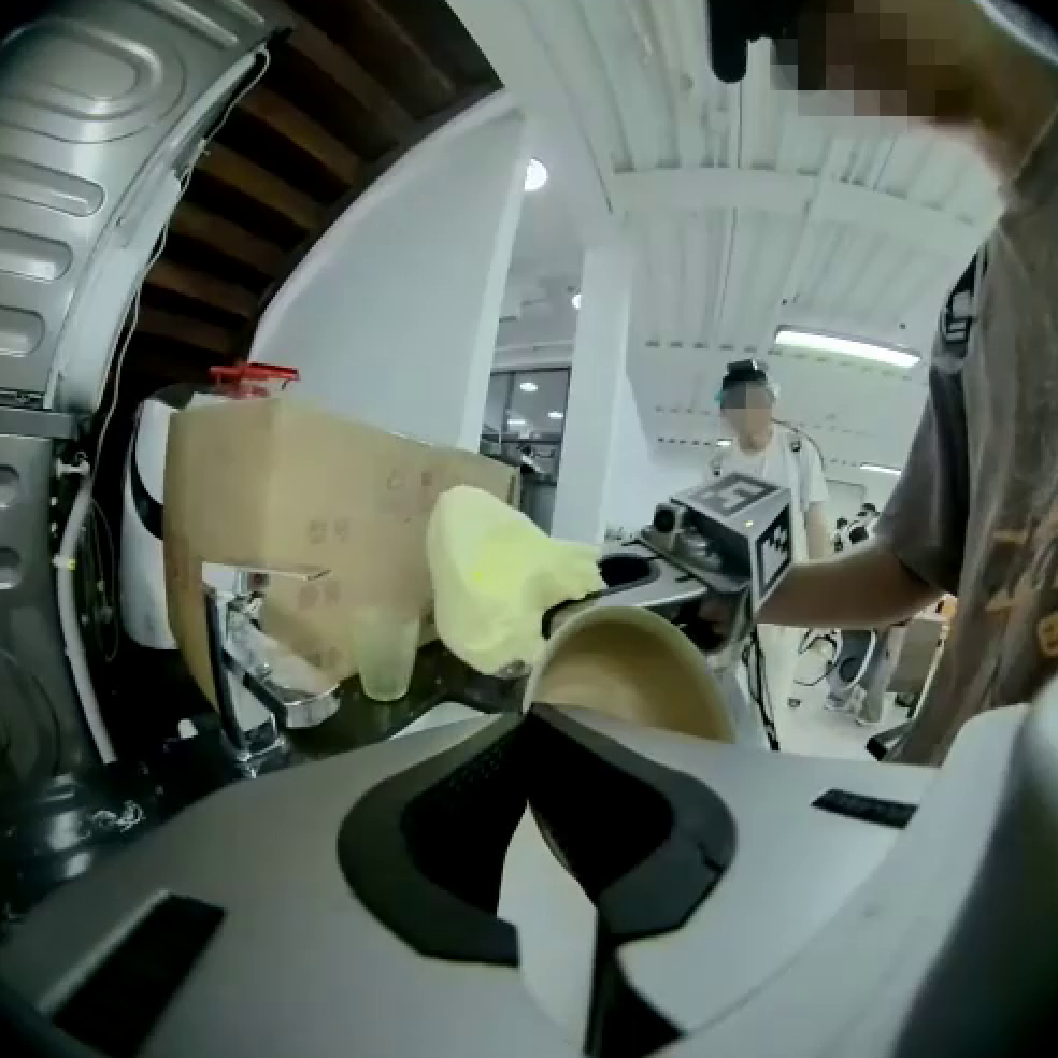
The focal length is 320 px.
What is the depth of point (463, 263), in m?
0.83
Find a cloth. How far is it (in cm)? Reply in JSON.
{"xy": [497, 570], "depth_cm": 14.1}
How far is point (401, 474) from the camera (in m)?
0.41
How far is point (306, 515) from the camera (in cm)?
30.1
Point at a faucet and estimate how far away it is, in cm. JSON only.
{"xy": [291, 693], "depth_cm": 15.7}
